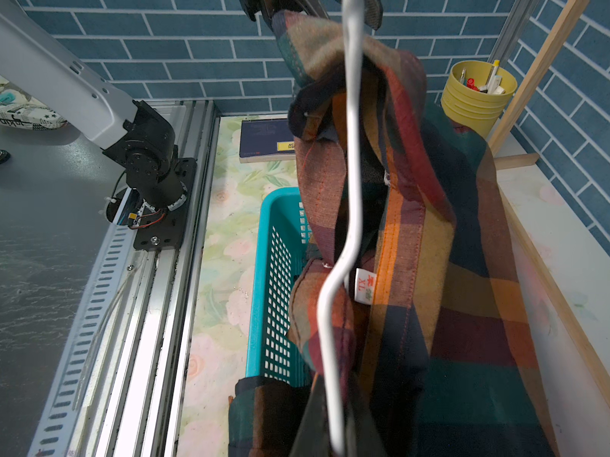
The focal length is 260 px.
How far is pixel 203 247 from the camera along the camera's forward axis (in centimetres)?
45.1

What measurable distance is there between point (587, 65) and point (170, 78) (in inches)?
33.59

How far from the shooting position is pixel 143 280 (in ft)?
1.38

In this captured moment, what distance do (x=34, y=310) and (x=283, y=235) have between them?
0.37 metres

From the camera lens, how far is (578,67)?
45.0 cm

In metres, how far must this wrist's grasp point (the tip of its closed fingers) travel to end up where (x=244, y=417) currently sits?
0.17

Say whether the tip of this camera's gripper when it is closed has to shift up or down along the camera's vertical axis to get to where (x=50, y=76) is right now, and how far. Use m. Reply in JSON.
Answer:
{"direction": "up", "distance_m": 0.206}

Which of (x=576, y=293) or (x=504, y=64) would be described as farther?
(x=504, y=64)

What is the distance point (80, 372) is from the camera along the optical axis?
0.35 metres

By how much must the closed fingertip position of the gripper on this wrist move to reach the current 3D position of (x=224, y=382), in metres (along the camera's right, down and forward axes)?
(-0.112, 0.132, 0.243)

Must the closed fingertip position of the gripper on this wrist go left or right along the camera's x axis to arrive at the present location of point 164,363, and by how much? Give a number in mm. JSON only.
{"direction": "left", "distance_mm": 193}

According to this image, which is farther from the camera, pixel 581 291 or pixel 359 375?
pixel 581 291

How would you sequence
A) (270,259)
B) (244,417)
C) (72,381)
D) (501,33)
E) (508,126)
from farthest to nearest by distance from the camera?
(501,33) > (508,126) > (72,381) > (270,259) > (244,417)

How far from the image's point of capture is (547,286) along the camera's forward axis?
15.04 inches

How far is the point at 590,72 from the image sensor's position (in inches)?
16.91

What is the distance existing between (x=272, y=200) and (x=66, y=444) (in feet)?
1.15

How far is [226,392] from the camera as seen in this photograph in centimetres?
33.0

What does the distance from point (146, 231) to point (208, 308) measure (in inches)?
6.81

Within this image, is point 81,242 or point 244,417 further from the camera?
point 81,242

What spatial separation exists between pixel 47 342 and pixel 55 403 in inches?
3.13

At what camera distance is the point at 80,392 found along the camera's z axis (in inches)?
13.43

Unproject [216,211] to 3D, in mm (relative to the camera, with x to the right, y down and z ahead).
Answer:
(-159, -28, 494)

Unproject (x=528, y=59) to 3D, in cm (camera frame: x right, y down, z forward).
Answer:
(51.0, -35.9, 54.8)

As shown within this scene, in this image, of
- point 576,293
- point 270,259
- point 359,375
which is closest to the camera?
point 359,375

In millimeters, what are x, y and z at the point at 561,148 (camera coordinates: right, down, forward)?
(541, -158, 493)

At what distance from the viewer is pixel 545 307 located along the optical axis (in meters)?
0.37

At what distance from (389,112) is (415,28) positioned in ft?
2.12
